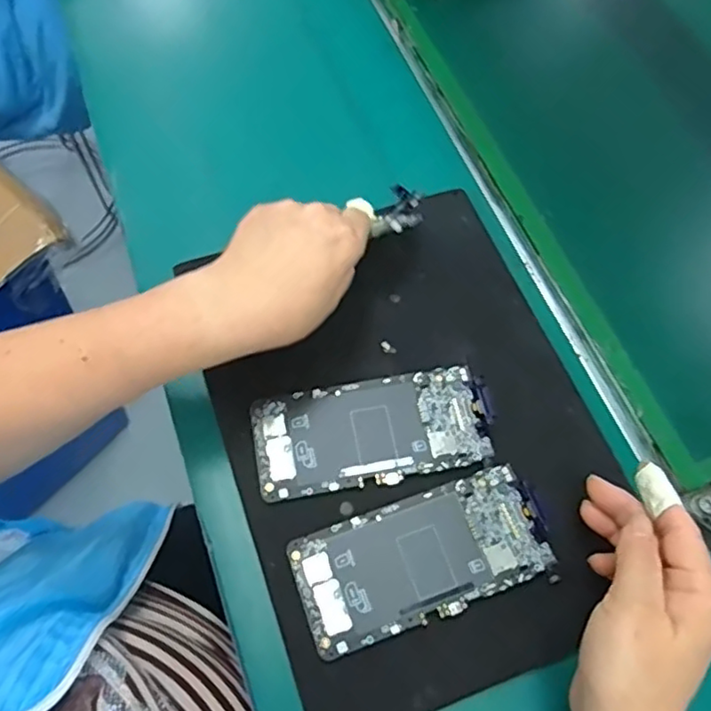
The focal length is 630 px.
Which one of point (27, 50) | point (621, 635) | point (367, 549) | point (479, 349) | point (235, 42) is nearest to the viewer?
point (621, 635)

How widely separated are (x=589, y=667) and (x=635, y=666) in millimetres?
22

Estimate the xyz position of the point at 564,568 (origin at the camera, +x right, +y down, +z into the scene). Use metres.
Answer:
(0.133, 0.135, 0.400)

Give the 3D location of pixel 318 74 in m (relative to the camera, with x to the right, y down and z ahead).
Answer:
(-0.044, -0.339, 0.756)

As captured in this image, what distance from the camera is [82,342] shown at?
35.4 cm

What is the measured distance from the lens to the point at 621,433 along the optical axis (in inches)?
17.72

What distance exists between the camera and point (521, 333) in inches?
18.88

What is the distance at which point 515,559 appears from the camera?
1.299 feet

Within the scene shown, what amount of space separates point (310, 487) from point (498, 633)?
14.6 centimetres

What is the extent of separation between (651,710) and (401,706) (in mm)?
138

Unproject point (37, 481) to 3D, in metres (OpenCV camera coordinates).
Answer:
(-0.560, 0.222, 1.107)

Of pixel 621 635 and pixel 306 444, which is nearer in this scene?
pixel 621 635

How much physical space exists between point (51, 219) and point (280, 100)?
30.1cm

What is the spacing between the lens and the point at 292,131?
30.73 inches

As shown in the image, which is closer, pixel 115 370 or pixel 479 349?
pixel 115 370

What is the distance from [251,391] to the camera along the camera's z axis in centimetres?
44.2

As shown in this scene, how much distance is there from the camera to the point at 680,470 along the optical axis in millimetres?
427

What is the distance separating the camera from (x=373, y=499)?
0.413 m

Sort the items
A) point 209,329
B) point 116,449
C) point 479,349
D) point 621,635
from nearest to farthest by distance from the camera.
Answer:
point 621,635, point 209,329, point 479,349, point 116,449

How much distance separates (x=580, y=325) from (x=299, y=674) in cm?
31.5

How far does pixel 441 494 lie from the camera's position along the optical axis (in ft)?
1.359

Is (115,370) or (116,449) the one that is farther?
(116,449)

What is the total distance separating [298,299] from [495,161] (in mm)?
268
